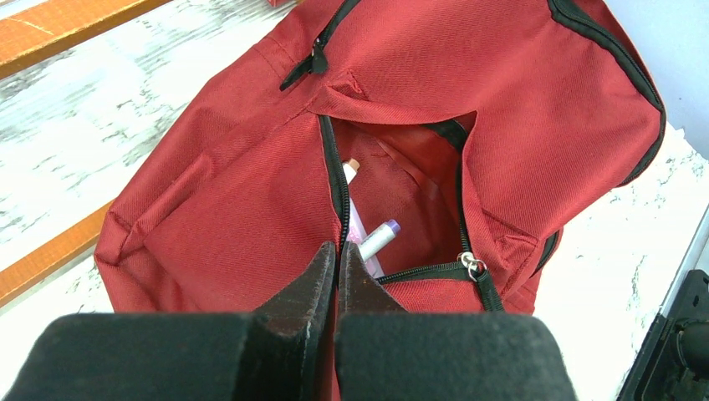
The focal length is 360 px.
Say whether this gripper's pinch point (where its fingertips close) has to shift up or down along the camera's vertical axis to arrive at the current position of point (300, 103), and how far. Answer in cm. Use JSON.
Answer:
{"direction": "up", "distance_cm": 8.8}

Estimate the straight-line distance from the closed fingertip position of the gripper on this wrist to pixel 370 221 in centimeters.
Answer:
12.5

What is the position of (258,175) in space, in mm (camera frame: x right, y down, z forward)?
(-63, -19, 229)

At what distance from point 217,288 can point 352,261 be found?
0.132 m

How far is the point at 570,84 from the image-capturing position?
284mm

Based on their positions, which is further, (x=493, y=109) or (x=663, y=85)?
(x=663, y=85)

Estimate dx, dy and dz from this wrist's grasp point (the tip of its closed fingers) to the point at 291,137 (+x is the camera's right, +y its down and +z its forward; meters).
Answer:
(-0.035, -0.062, 0.082)

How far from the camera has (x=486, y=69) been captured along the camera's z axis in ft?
0.921

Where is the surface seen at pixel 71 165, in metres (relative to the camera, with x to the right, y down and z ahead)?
(-0.242, -0.033, 0.302)

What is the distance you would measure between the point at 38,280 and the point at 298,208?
0.212m

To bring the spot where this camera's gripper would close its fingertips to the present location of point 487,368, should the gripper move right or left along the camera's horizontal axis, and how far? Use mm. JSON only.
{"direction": "right", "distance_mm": 18}

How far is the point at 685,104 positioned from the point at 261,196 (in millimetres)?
639

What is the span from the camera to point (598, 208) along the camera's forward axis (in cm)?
44.5

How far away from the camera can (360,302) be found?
0.278 feet

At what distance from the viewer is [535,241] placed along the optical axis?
225mm

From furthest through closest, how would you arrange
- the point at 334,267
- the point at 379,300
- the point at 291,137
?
the point at 291,137, the point at 334,267, the point at 379,300

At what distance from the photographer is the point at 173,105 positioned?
1.104 feet

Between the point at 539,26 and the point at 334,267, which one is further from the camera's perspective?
the point at 539,26

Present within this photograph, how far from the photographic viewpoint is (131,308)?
23.4cm

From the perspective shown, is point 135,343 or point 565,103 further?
point 565,103

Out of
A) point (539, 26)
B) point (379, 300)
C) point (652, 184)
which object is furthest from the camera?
point (652, 184)

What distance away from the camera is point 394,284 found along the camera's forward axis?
0.182 metres

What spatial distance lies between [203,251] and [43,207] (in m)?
0.174

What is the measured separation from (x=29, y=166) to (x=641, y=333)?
63.9cm

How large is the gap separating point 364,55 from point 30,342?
32.3 cm

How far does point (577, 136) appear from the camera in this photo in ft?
0.871

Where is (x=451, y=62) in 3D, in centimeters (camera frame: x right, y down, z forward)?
(7.0, -10.8, 27.3)
